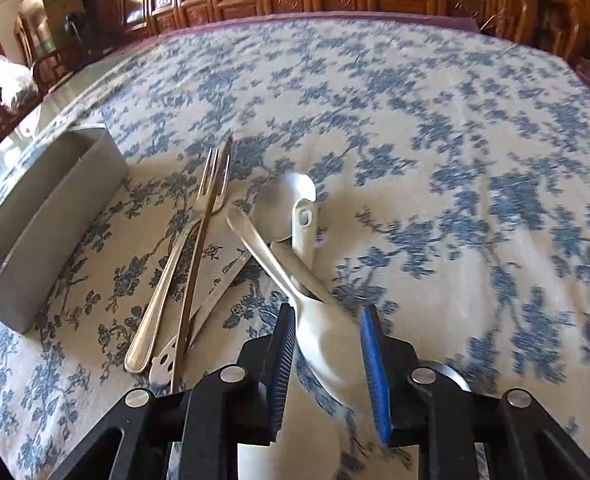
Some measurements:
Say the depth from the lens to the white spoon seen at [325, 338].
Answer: 14.3 cm
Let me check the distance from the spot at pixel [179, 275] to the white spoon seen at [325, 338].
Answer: 11.1 cm
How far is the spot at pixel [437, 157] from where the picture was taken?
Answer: 23.2 cm
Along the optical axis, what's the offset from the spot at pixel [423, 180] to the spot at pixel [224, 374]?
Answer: -14.0 cm
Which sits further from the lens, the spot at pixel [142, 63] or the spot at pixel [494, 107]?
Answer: the spot at pixel [142, 63]
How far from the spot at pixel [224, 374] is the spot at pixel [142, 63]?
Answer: 72.6 cm
